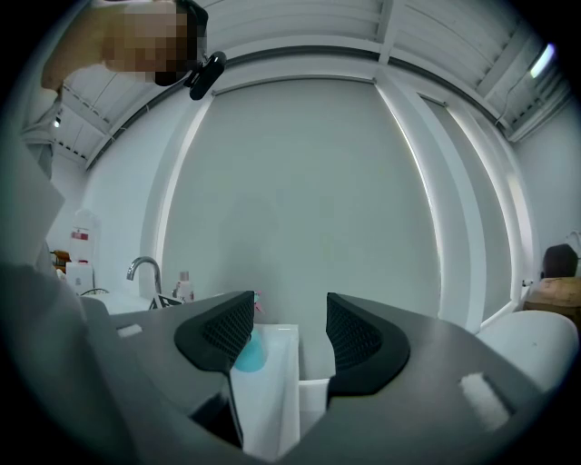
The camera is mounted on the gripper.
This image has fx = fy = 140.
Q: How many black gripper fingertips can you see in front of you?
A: There are two black gripper fingertips.
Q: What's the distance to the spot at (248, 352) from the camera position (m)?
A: 0.25 m.
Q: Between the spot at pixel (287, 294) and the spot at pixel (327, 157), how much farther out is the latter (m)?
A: 0.12 m.
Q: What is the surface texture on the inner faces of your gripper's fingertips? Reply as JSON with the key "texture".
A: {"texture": "ridged"}
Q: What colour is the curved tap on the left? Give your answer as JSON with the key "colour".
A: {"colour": "silver"}
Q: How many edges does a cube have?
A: 12 edges
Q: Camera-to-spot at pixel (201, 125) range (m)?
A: 0.81 m.
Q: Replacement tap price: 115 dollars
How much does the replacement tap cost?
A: 115 dollars
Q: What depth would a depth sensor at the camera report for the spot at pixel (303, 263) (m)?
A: 0.56 m.
